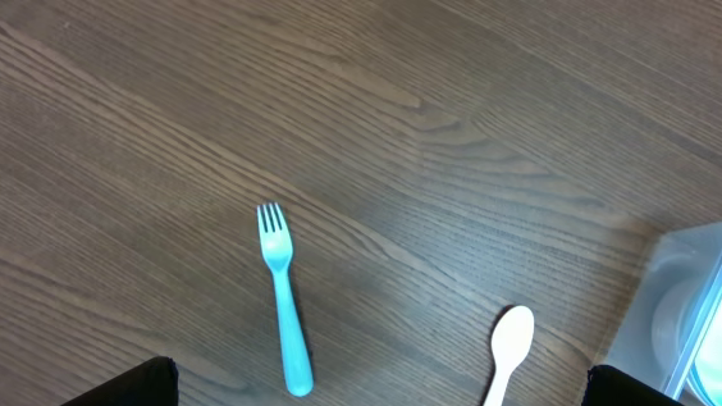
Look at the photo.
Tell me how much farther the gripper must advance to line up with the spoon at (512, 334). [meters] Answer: Estimated 0.203 meters.
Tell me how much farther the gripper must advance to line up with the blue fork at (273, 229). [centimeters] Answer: 23.9 centimeters from the fingertips.
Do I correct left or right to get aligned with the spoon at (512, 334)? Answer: Should be right.
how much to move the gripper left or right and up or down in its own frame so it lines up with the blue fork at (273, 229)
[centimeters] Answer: The gripper should go 9.2 centimeters left and 7.8 centimeters down.
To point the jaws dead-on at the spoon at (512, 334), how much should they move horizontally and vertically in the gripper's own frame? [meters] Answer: In the gripper frame, pointing the fingers straight at the spoon at (512, 334) calls for a shift of 0.108 meters right and 0.158 meters down.
